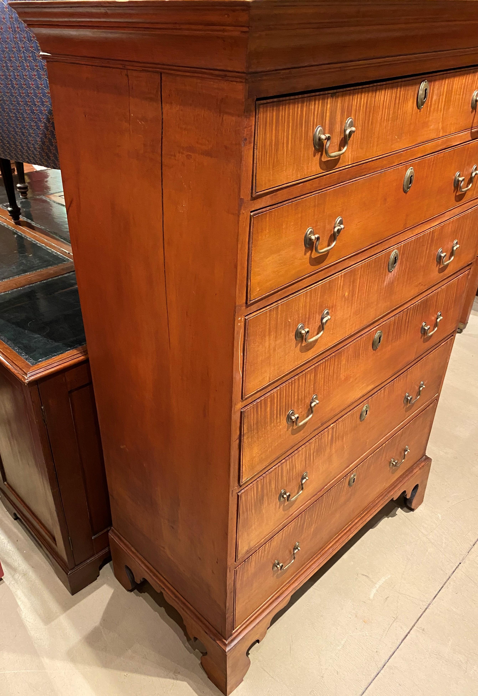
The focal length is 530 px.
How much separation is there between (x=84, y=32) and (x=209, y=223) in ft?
1.23

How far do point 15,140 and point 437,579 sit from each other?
186 centimetres

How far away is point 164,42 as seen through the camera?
75 centimetres

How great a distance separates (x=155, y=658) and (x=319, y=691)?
45 cm

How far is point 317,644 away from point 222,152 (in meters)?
1.36

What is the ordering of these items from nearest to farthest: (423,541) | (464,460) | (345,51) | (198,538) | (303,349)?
(345,51) < (303,349) < (198,538) < (423,541) < (464,460)

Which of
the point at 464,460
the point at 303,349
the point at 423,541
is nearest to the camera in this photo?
the point at 303,349

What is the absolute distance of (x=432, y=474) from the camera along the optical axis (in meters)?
2.10

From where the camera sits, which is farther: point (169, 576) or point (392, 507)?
point (392, 507)

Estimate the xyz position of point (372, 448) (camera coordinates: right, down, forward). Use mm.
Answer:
(387, 291, 1537)

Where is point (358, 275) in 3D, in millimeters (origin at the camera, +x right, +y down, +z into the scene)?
(246, -148, 1096)

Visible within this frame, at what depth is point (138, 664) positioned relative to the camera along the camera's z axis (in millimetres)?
1450

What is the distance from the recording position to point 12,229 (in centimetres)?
211

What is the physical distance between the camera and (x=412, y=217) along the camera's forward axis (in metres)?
1.17

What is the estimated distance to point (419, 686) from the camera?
1.41 metres

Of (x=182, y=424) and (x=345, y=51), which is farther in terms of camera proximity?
(x=182, y=424)

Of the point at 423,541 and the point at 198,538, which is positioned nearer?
the point at 198,538

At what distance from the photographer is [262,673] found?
1429 millimetres

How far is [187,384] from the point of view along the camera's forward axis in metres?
1.04

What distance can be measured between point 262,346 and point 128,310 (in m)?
0.32

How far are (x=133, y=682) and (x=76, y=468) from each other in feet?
1.90

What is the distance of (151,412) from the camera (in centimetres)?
119

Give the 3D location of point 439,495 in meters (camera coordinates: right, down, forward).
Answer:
(0.75, 0.55, 2.00)
